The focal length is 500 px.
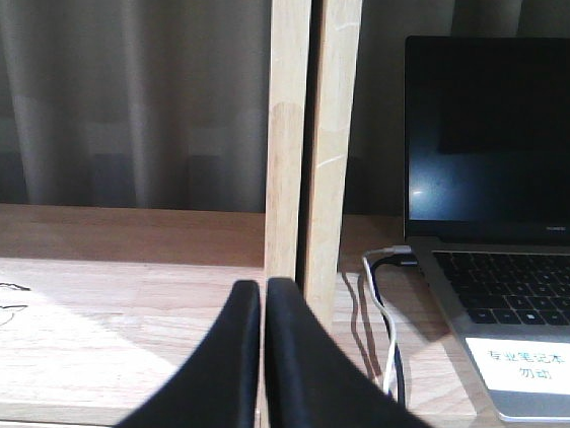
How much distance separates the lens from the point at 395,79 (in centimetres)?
59.4

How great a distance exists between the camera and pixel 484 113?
20.35 inches

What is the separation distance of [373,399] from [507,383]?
31.1 cm

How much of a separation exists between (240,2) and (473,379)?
0.442 meters

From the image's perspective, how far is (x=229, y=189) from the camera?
2.119 ft

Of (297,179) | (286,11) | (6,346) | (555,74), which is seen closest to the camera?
(286,11)

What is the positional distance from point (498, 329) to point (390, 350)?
8.9cm

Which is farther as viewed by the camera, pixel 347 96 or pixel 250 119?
pixel 250 119

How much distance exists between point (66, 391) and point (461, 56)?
470 millimetres

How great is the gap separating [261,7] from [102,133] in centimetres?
25.3

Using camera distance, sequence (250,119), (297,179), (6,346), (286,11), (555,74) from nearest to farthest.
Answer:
(286,11) < (297,179) < (6,346) < (555,74) < (250,119)

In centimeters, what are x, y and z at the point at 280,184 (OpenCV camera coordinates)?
(-0.2, -1.5, 25.6)

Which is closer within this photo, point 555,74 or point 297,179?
point 297,179

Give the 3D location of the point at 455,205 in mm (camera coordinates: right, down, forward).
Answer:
(173, -9, 519)

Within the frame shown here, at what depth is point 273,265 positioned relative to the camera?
27.6 cm

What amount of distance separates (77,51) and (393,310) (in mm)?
457

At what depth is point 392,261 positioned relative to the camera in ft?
1.580

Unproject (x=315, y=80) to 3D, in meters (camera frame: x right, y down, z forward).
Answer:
(0.015, -0.065, 0.242)

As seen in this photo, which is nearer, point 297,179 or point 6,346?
point 297,179

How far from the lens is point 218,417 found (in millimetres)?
67

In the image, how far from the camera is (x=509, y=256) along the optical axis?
19.37 inches

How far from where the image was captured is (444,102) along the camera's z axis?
1.699 ft

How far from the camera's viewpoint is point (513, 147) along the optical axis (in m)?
0.518
